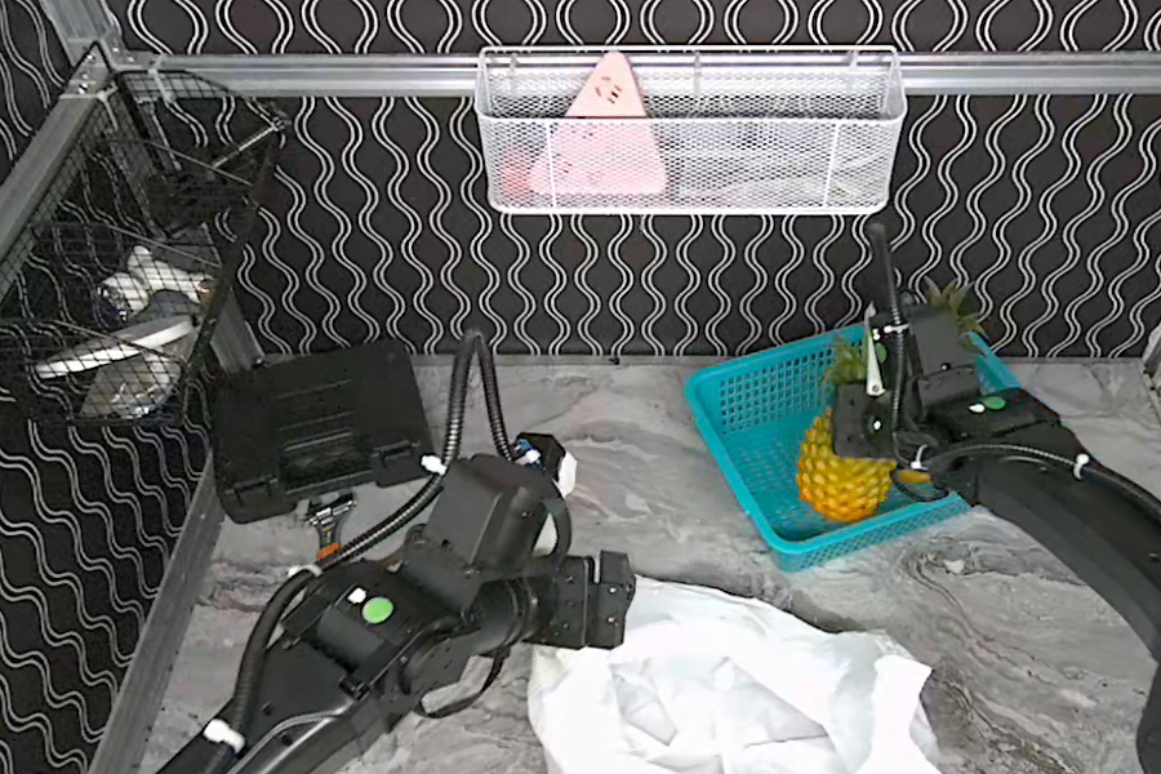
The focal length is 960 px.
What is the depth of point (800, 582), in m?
1.025
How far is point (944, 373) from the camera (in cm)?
71.8
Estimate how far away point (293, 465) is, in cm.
107.0
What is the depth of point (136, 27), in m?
0.934
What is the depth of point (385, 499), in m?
1.098
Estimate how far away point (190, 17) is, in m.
0.930
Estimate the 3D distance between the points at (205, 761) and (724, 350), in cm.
92.4
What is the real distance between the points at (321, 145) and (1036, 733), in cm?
95.7
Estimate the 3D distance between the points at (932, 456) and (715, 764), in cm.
37.7
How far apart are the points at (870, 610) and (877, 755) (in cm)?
28.7
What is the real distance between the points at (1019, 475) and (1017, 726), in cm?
40.7
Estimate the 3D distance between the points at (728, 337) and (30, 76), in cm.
78.3
